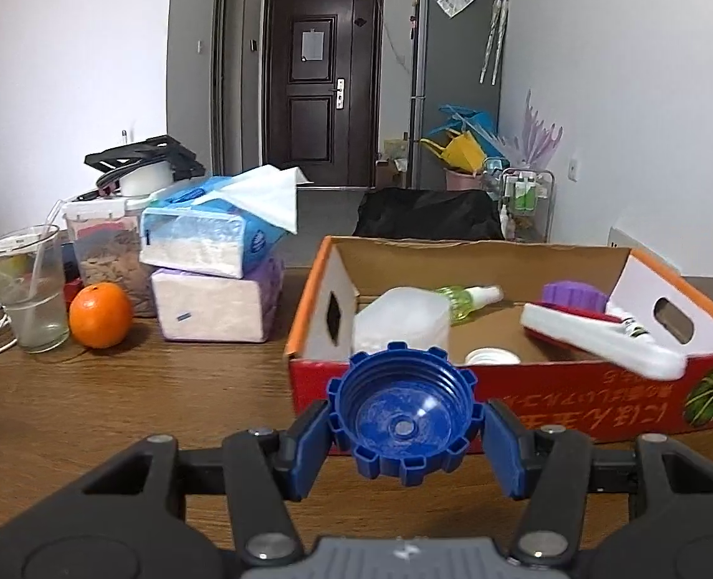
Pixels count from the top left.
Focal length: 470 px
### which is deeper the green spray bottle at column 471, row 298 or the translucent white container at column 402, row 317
green spray bottle

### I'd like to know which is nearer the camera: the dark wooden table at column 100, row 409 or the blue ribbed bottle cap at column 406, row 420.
blue ribbed bottle cap

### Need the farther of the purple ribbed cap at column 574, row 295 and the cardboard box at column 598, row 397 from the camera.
purple ribbed cap

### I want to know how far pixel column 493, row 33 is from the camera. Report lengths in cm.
257.3

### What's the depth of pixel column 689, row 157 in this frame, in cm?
96.6

